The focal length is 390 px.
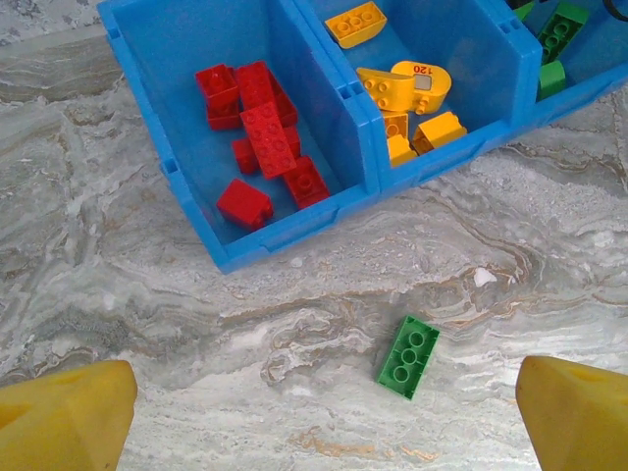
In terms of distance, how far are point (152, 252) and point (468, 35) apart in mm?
360

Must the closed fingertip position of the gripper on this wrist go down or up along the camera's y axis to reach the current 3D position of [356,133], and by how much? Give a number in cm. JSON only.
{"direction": "up", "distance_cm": 11.3}

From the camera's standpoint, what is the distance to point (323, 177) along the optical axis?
1.292 feet

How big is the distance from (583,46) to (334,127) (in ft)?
0.984

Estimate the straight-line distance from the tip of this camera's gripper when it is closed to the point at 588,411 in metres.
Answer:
0.053

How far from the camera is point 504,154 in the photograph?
1.348ft

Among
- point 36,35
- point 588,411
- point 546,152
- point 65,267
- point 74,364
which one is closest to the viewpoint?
point 588,411

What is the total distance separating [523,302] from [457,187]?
0.128 meters

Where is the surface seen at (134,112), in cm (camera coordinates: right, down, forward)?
(-20.1, -13.5, 41.7)

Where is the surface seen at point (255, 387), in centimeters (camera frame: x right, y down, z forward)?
(-5.5, 13.2, 33.4)

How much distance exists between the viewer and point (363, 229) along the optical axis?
382 mm

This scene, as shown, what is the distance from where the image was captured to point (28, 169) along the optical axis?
0.395 metres

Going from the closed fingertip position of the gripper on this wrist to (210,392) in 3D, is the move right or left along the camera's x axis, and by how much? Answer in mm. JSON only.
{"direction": "left", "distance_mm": 95}

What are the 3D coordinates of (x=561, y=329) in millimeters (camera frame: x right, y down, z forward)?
(226, 87, 355)

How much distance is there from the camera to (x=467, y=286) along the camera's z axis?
366 mm

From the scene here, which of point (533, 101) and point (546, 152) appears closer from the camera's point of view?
point (533, 101)

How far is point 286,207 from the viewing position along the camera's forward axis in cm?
38.0

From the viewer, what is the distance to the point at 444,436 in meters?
0.325

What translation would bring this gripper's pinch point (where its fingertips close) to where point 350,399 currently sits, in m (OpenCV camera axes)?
(0.026, 0.107, 0.240)

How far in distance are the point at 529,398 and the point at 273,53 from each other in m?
0.406

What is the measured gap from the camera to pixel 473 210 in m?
0.390

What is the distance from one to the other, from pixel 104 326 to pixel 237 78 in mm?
266

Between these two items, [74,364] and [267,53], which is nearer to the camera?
[74,364]

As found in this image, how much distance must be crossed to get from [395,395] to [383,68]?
348mm

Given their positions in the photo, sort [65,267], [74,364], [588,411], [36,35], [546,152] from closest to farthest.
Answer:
[588,411], [74,364], [65,267], [546,152], [36,35]

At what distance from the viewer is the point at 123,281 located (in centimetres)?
36.1

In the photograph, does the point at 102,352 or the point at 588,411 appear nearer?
the point at 588,411
